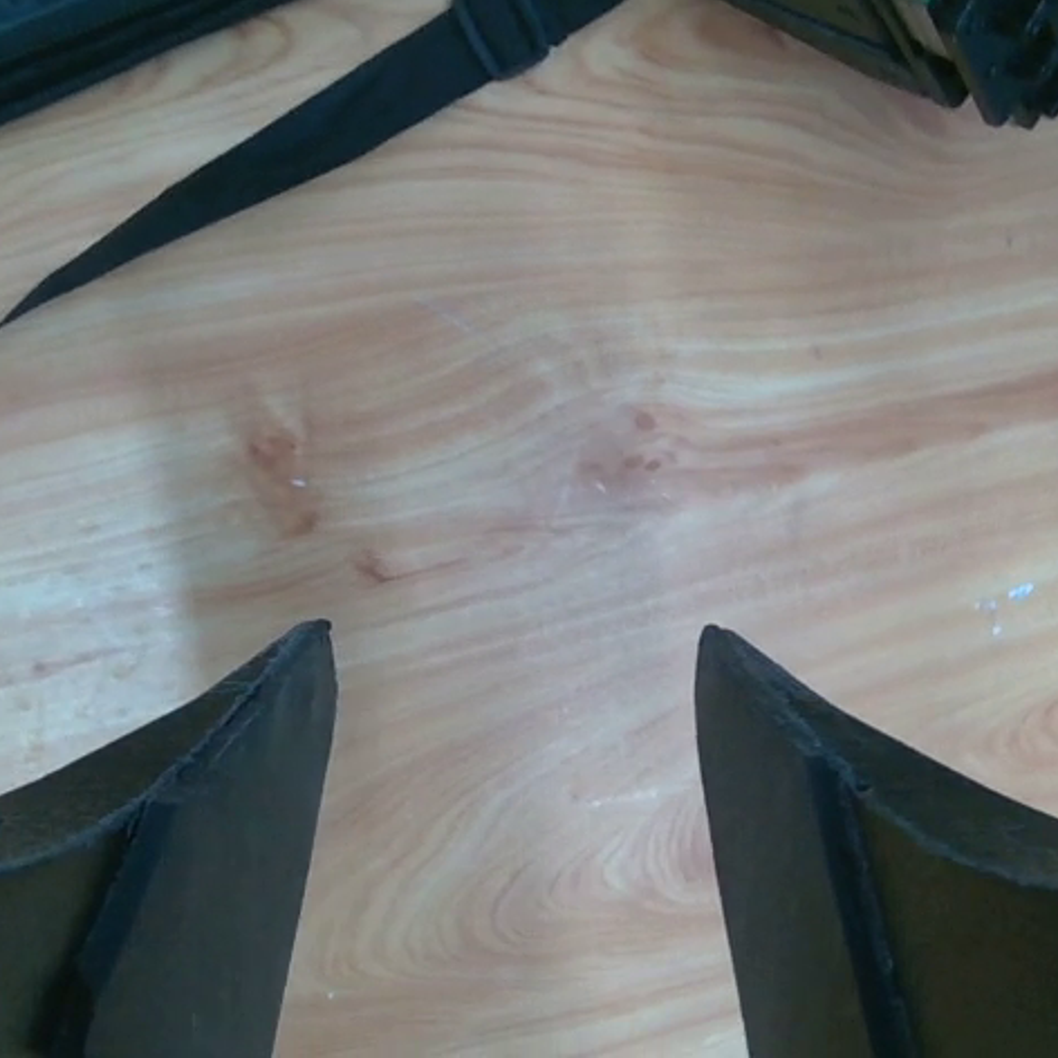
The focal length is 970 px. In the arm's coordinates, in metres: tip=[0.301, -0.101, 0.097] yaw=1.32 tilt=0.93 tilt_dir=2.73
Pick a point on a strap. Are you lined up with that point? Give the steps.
Strap: at (236, 182)
Where the gripper would land if lowered straight down: (433, 607)
Gap right in the picture ≈ -0.048 m
Gap up in the picture ≈ 0.097 m
Picture right, in the arm's axes = (cos(yaw), sin(yaw)) = (cos(1.32), sin(1.32)) = (0.248, 0.969)
Picture up, in the arm's axes = (-sin(yaw), cos(yaw)) = (-0.969, 0.248)
Move = gap right · picture right + gap up · picture up = -0.048 · (0.248, 0.969) + 0.097 · (-0.969, 0.248) = (-0.106, -0.022) m
Goal = tip + move = (0.301, -0.101) + (-0.106, -0.022) = (0.195, -0.123) m
Length of the move = √((-0.106)² + (-0.022)²) = 0.108 m
Lined up (within 0.02 m)? 0.108 ≥ 0.02, so no
